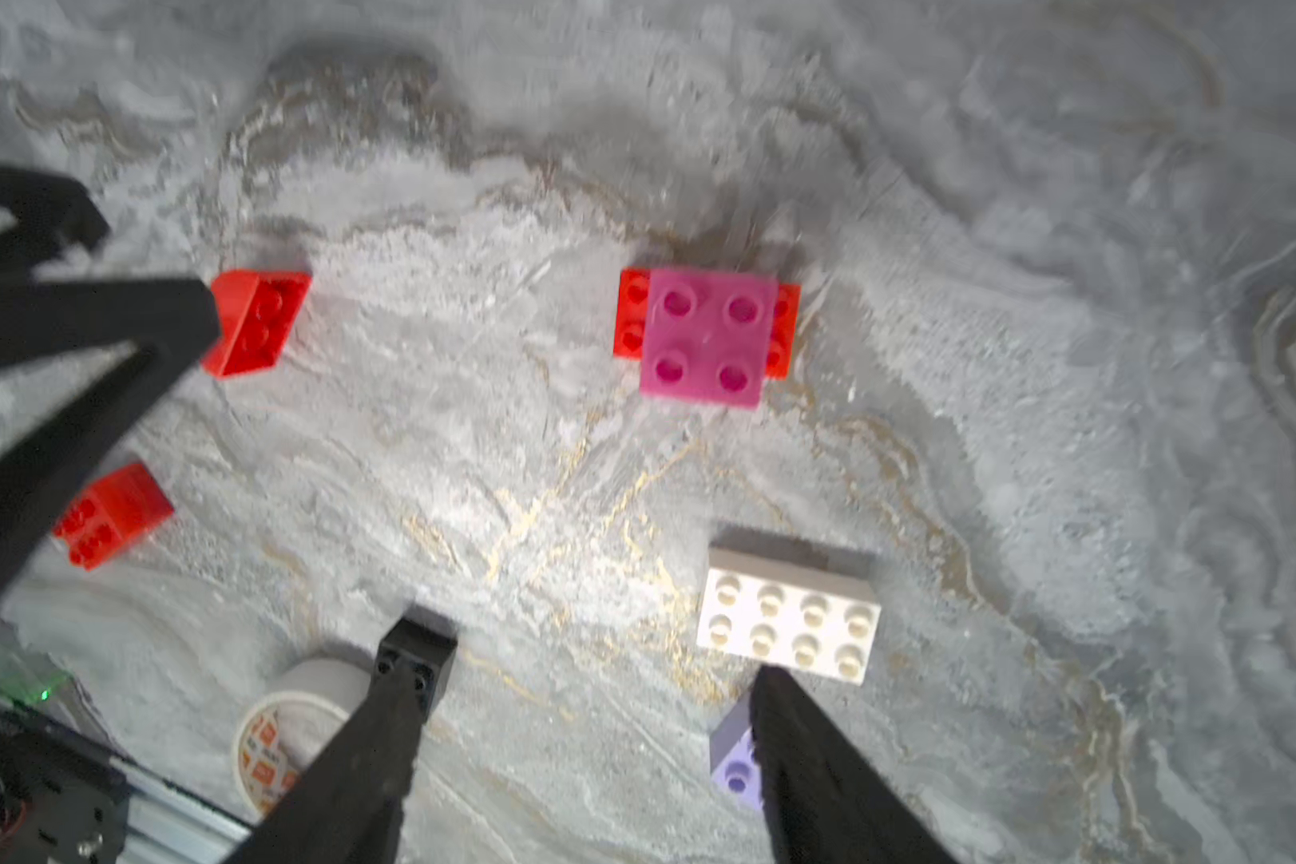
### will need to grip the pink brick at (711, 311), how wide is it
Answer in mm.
32 millimeters

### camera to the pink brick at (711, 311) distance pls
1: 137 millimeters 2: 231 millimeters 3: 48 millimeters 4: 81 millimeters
1

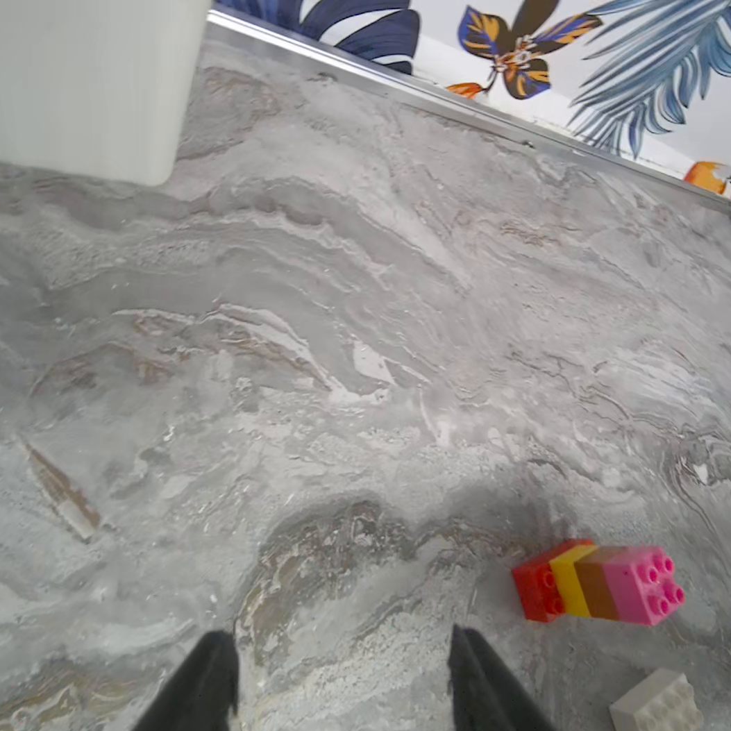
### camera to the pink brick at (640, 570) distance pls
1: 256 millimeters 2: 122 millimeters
1

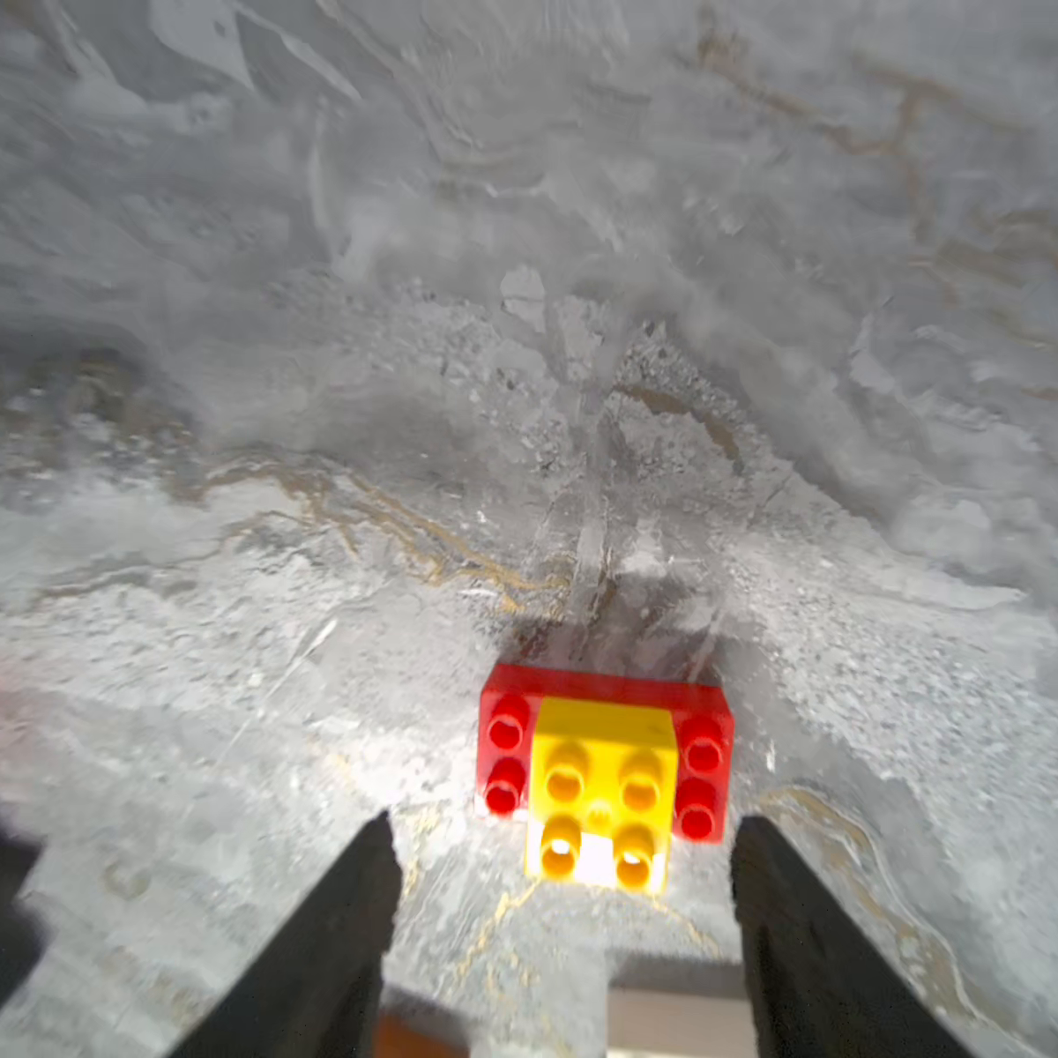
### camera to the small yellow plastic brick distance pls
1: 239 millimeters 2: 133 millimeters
2

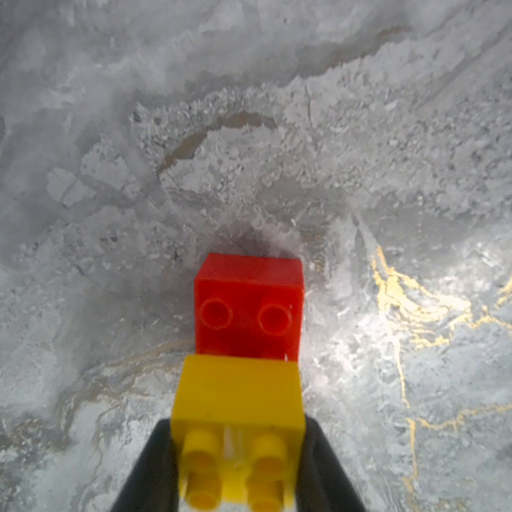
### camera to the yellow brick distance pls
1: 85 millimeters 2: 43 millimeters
1

